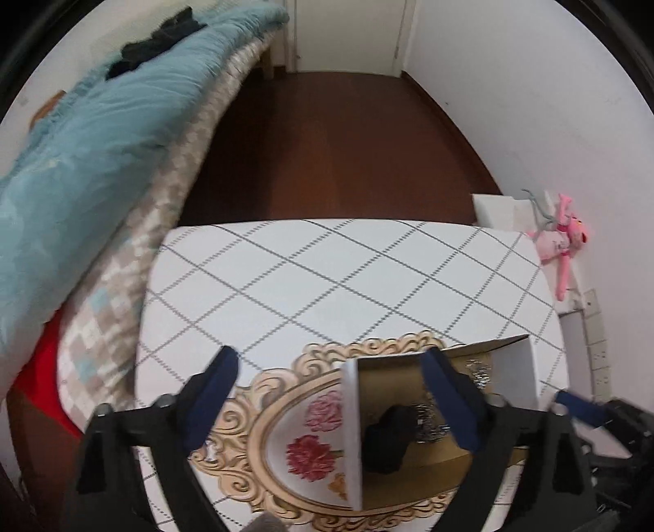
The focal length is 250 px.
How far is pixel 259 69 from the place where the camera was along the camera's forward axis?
1.365 meters

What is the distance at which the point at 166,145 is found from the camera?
310mm

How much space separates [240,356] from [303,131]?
116.0cm

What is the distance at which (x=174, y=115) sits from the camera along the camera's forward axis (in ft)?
0.934

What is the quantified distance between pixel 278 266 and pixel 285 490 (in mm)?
233

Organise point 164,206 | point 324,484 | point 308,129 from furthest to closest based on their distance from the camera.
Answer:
point 308,129
point 164,206
point 324,484

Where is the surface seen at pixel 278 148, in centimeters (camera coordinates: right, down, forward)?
(-22.3, -58.0, 100.8)

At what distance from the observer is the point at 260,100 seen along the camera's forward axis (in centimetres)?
122.4

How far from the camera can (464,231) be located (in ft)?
0.997

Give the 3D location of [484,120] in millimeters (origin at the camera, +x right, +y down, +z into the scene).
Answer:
(743, -750, 844)

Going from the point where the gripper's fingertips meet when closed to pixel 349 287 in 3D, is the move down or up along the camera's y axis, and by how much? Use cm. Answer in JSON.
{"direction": "up", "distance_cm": 2.5}

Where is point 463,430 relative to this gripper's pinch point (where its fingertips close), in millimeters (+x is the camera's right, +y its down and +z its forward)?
(44, 14, -69)

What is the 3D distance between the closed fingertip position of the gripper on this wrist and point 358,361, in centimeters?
5.9

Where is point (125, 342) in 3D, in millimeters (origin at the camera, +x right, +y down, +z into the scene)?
(-257, 81, 234)

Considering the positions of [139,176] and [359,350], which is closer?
[359,350]

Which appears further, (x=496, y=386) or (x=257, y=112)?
(x=257, y=112)

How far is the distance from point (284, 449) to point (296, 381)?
69 mm

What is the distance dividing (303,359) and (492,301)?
9.27 inches

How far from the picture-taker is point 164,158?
331 millimetres

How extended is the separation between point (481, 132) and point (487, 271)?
1.076 meters

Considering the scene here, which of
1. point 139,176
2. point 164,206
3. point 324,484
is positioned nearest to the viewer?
point 324,484

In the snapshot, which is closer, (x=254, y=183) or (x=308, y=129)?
(x=254, y=183)

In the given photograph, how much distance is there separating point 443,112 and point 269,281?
5.087 feet

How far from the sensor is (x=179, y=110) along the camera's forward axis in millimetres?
294

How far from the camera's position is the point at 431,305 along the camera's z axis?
25.9cm

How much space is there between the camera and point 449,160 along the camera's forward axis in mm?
1063

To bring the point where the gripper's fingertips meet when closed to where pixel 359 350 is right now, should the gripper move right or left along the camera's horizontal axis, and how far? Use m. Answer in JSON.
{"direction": "right", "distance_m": 0.031}
